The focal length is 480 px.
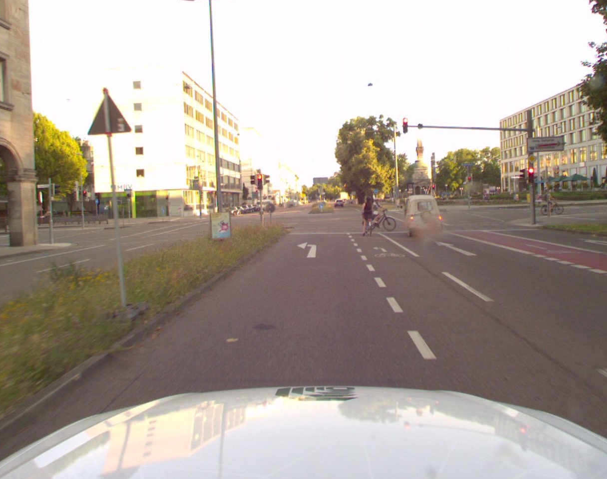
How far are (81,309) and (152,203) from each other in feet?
214

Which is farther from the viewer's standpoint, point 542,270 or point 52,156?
point 52,156

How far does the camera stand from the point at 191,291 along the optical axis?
7.83 metres

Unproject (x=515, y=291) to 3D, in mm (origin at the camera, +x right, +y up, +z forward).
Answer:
(3511, -824, 8024)

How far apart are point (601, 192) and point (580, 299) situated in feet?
241

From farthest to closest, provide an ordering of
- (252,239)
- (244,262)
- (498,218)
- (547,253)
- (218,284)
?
(498,218), (252,239), (547,253), (244,262), (218,284)

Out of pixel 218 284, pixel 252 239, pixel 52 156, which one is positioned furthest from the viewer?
pixel 52 156

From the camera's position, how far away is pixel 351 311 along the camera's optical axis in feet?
22.4

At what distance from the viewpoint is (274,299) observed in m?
7.62

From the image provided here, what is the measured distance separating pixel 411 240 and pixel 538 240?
174 inches

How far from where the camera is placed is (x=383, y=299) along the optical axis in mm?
7565

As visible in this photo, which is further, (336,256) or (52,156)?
(52,156)

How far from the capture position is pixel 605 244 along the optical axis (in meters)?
15.2

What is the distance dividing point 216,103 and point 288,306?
36.5 feet

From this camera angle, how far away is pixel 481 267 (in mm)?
10737

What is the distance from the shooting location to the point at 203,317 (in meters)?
6.58

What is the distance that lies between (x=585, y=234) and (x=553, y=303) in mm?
14797

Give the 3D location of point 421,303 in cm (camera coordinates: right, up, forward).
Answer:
(175, -92, 723)

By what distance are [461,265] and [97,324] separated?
821cm

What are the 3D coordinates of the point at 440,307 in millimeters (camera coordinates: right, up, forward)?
(1935, -938, 6861)

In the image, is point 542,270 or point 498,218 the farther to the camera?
point 498,218

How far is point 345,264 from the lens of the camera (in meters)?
11.6

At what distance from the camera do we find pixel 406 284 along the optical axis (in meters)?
8.82
